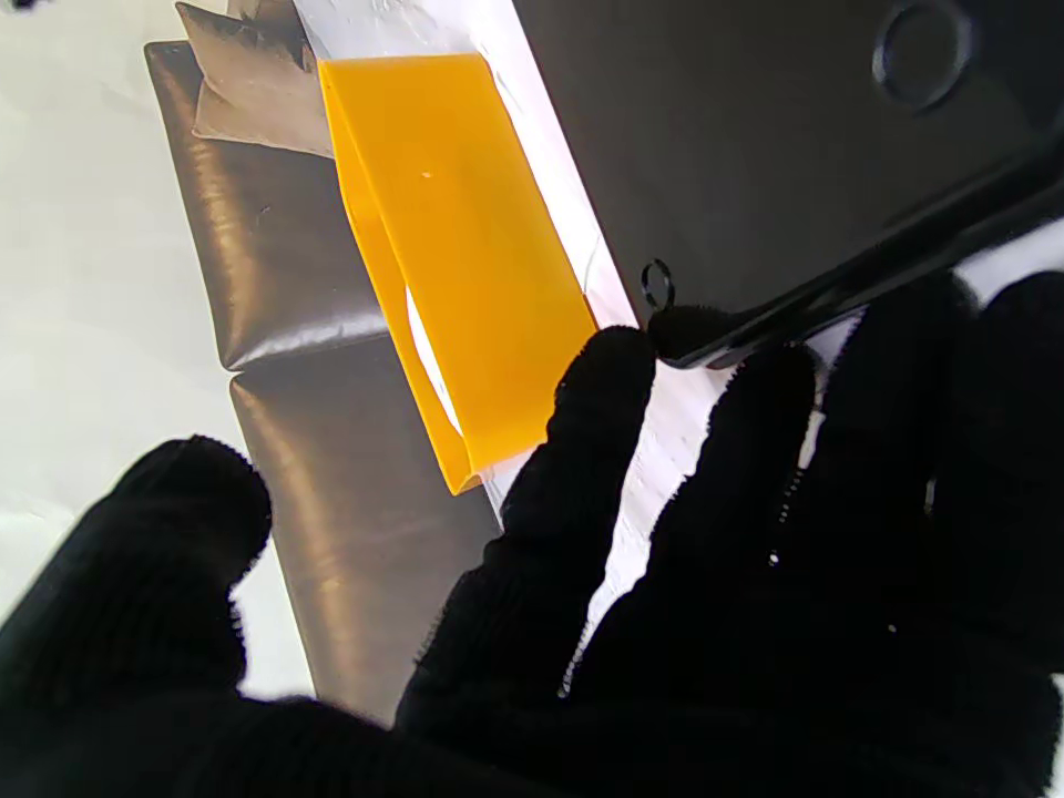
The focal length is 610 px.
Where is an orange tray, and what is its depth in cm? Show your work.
Location: (464, 278)
Endpoints: (401, 273), (547, 211)
Size in the image = sqrt((547 - 401)**2 + (273 - 211)**2) = 159 px
True size ~ 5.9 cm
Distance from the camera = focal length * true size / size in the image = 610 * 5.9 / 159 = 22.6 cm
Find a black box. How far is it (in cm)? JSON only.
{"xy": [775, 143], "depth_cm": 12.2}
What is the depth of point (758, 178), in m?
0.129
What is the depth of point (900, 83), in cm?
9.3
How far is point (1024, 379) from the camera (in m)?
0.089
